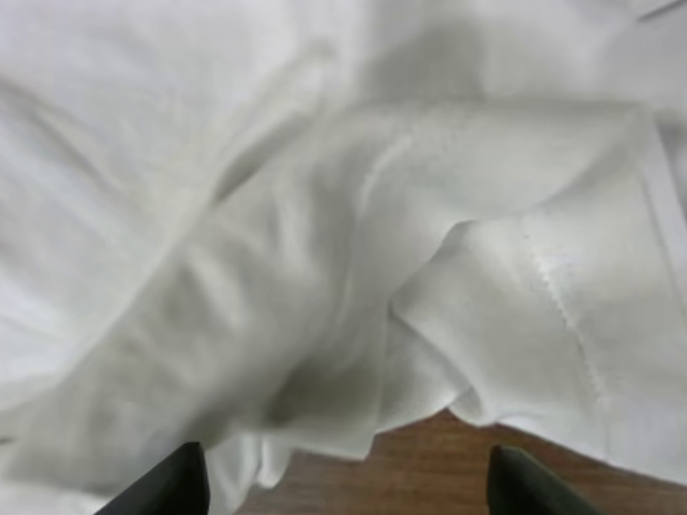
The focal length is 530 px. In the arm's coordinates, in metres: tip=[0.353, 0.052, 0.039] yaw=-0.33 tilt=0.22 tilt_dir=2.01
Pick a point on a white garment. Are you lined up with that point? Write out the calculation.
White garment: pixel (258, 221)
Spot straight below the gripper: (387, 360)
Offset right in the picture ≈ -0.035 m
Offset up in the picture ≈ 0.037 m
Picture right, in the arm's axes = (cos(yaw), sin(yaw)) = (cos(-0.33), sin(-0.33)) = (0.946, -0.324)
Picture up, in the arm's axes = (-sin(yaw), cos(yaw)) = (0.324, 0.946)
Move = offset right * picture right + offset up * picture up = -0.035 * (0.946, -0.324) + 0.037 * (0.324, 0.946) = (-0.021, 0.046) m
Goal = tip + move = (0.353, 0.052) + (-0.021, 0.046) = (0.332, 0.098) m
Length of the move = sqrt((-0.021)^2 + 0.046^2) = 0.051 m
Lined up (within 0.02 m)? 0.051 >= 0.02, so no
